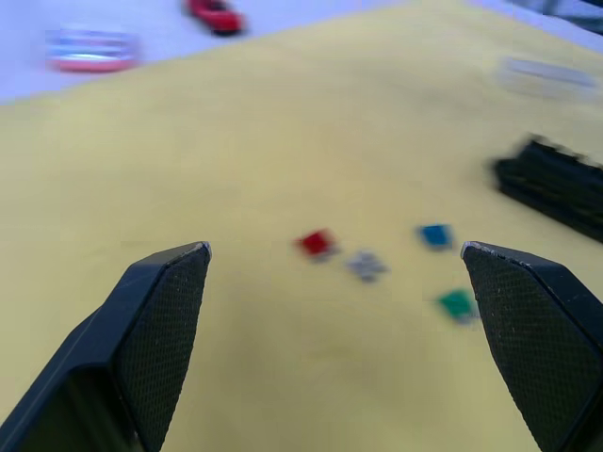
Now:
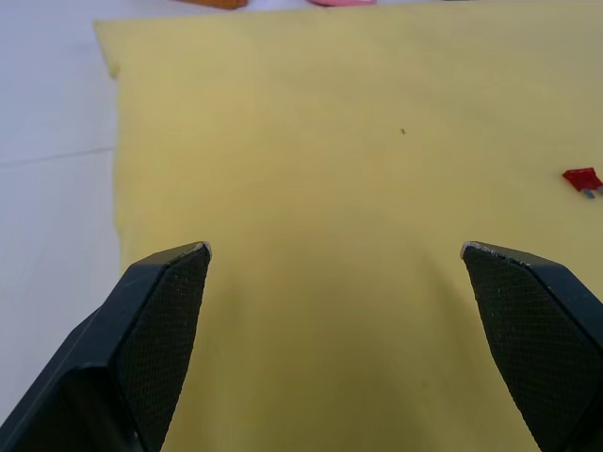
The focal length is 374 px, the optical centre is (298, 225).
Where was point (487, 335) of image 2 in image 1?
on the gripper
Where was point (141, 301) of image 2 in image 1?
on the gripper
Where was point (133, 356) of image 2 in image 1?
on the gripper
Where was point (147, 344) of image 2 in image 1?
on the gripper
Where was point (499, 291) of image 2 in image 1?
on the gripper
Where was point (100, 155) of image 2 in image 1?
out of view
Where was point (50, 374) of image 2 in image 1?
on the gripper
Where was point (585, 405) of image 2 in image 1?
on the gripper
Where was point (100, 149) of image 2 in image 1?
out of view
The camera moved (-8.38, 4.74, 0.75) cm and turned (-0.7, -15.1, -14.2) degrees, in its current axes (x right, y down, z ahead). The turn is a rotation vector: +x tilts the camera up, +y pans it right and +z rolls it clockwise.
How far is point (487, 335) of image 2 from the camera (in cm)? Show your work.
In image 1: it moves with the camera, so can't triangulate
Depth by eye ≈ 9.2 cm
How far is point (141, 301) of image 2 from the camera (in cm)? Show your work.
In image 1: it moves with the camera, so can't triangulate
Depth by eye ≈ 6.5 cm
